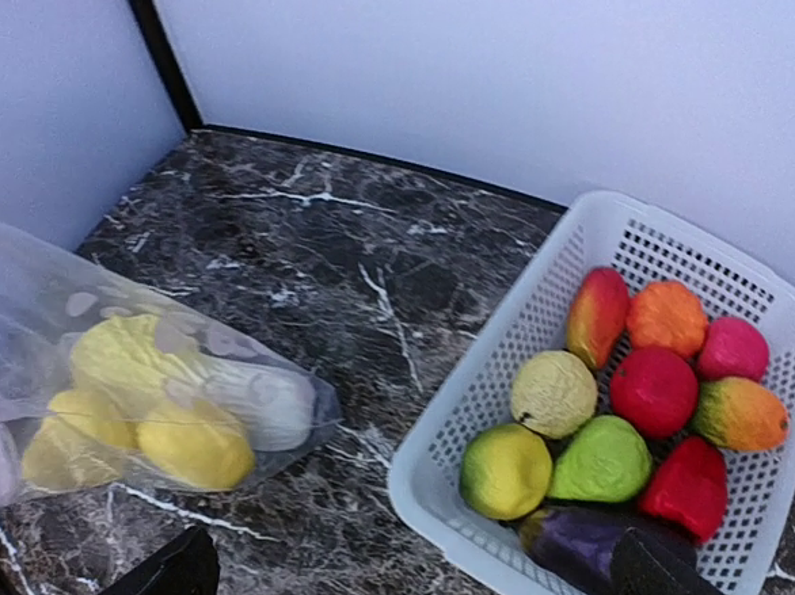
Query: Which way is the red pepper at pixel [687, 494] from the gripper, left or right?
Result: right
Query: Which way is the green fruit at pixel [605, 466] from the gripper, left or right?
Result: right
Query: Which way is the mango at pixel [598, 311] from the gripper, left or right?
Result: right
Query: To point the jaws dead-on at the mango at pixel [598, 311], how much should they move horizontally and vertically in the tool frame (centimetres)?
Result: 16.6 centimetres right; 7.1 centimetres down
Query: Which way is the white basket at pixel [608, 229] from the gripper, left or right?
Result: right
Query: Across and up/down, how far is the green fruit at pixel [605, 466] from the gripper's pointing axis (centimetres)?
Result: 13.9 centimetres right; 13.9 centimetres down
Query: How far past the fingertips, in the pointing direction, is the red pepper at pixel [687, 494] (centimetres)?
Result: 14.2 centimetres
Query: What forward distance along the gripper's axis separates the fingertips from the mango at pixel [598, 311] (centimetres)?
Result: 30.3 centimetres
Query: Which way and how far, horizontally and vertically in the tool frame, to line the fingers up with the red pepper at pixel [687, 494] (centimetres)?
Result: 19.9 centimetres right; 14.5 centimetres down
